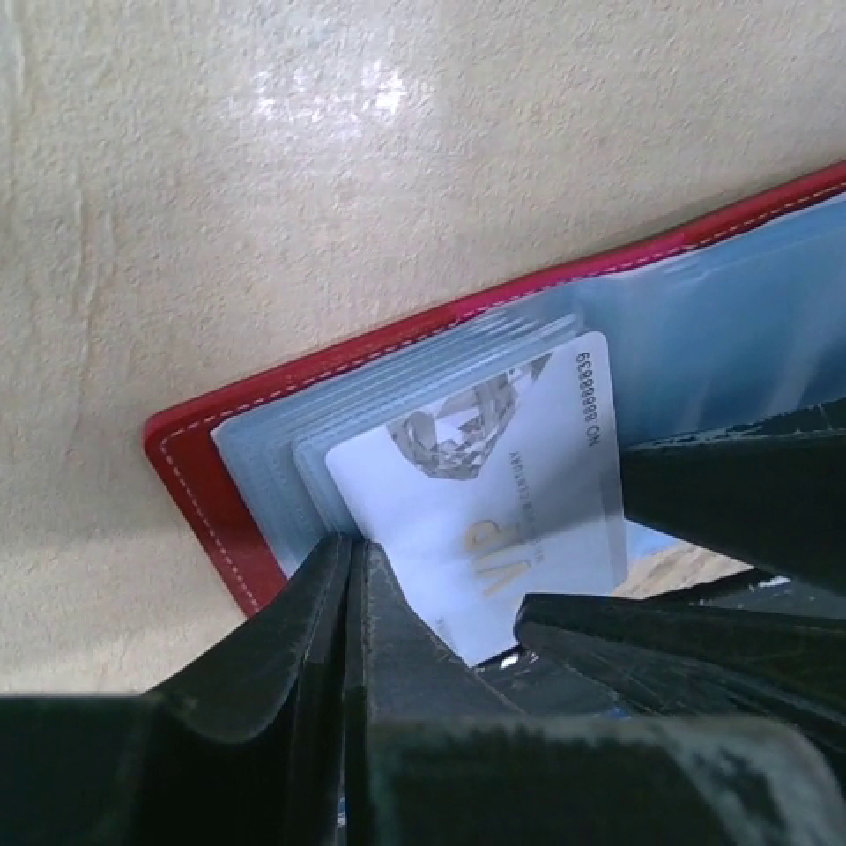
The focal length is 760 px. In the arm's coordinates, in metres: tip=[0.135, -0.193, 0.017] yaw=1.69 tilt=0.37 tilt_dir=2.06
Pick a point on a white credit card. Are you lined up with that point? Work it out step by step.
White credit card: at (476, 483)
Spot straight below the gripper: (332, 506)
Offset right in the picture: about 0.025 m
Offset up in the picture: about 0.011 m
Picture right, in the arm's axes = (cos(yaw), sin(yaw)) = (cos(1.69), sin(1.69)) = (-0.119, 0.993)
Picture up, in the arm's axes = (-sin(yaw), cos(yaw)) = (-0.993, -0.119)
Move = offset right * picture right + offset up * picture up = 0.025 * (-0.119, 0.993) + 0.011 * (-0.993, -0.119) = (-0.014, 0.024) m
Target = tip + move = (0.135, -0.193) + (-0.014, 0.024) = (0.121, -0.169) m
Distance to move = sqrt((-0.014)^2 + 0.024^2) = 0.028 m
Lined up (within 0.02 m)? 0.028 >= 0.02, so no
